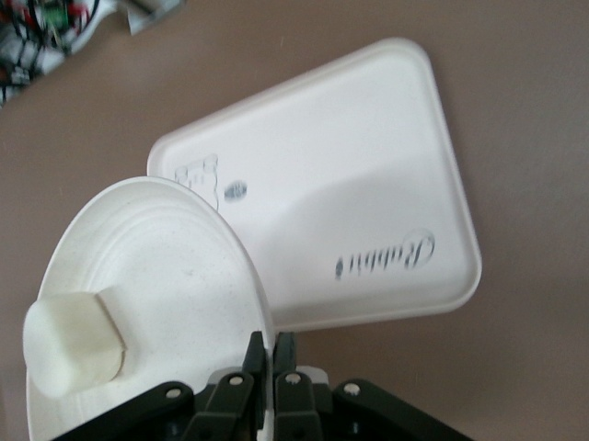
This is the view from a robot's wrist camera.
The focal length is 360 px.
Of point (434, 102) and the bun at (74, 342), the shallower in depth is the bun at (74, 342).
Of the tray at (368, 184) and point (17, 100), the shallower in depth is the tray at (368, 184).
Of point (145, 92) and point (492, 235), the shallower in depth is point (492, 235).
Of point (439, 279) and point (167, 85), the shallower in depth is point (439, 279).
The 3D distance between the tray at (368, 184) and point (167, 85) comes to 0.257 m.
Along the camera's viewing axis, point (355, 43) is 0.310 m out.
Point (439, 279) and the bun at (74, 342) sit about 0.252 m from each other.
